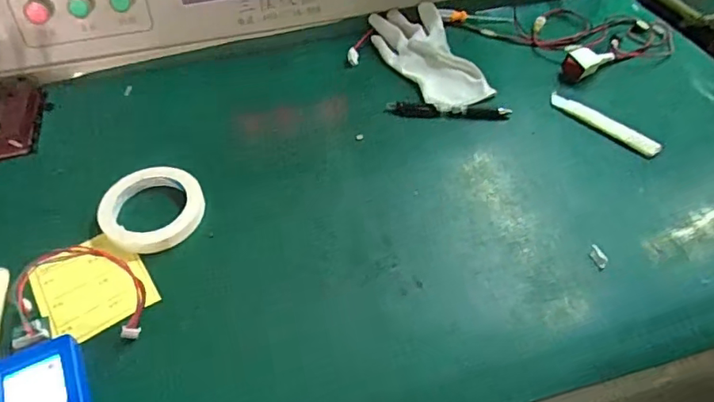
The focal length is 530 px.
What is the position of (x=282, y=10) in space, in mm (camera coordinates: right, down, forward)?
(-104, -264, 733)

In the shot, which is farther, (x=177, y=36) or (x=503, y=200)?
(x=177, y=36)

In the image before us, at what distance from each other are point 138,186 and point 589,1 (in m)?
0.71

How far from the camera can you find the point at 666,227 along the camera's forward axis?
552 millimetres

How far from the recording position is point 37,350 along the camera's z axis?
0.44 meters

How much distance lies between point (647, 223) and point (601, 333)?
5.89 inches

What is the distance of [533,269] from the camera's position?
51.6 cm

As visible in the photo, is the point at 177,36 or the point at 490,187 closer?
the point at 490,187

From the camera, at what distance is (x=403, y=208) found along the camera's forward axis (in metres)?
0.56

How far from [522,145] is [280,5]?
1.233ft

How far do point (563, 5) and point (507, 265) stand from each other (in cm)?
49.6

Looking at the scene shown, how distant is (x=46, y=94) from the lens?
0.68m

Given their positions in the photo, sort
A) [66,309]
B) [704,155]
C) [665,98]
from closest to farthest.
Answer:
[66,309], [704,155], [665,98]

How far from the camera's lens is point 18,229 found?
615mm

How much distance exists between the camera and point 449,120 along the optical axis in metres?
0.66

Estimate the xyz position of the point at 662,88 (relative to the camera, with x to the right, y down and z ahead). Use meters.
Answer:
(0.402, -0.149, 0.713)

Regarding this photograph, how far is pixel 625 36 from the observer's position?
748 millimetres

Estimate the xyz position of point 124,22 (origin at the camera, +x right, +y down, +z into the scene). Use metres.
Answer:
(-0.304, -0.233, 0.684)

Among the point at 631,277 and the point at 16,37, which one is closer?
the point at 631,277

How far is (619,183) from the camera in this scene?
0.58 meters

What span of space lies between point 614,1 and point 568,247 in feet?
1.64

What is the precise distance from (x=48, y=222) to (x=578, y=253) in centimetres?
59.8

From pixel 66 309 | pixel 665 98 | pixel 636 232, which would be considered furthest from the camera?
pixel 665 98
